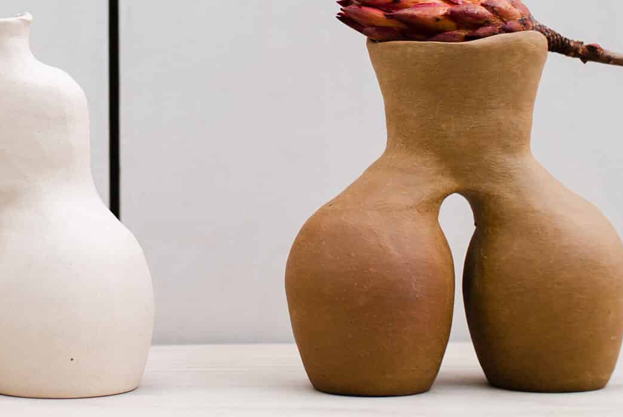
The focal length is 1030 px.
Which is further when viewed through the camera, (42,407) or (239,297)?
(239,297)

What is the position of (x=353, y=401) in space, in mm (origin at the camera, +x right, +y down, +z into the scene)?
(22, 105, 589)

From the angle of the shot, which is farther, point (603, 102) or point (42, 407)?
point (603, 102)

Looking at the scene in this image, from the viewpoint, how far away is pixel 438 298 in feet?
1.96

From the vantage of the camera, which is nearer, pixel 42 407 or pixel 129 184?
pixel 42 407

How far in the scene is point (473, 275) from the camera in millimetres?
633

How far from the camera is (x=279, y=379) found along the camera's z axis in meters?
0.66

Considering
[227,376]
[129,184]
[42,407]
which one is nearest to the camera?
[42,407]

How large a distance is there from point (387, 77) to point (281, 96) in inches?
9.2

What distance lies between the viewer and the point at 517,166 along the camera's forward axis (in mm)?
629

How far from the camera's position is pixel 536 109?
0.88 metres

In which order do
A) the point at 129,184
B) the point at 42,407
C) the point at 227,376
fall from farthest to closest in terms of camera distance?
the point at 129,184
the point at 227,376
the point at 42,407

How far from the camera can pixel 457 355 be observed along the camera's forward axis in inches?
30.8

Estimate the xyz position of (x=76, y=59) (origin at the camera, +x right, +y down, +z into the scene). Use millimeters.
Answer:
(-189, -119, 810)

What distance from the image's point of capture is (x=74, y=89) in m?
0.62

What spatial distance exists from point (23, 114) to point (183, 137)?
0.81 ft

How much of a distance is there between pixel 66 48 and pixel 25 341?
12.4 inches

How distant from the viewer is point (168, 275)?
831mm

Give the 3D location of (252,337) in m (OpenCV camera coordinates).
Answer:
(-0.05, 0.10, 0.85)

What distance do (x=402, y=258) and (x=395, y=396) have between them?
0.08 meters

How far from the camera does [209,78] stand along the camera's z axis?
2.73 feet

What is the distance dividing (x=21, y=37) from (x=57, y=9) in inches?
8.4

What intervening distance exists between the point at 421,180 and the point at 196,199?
0.27 meters
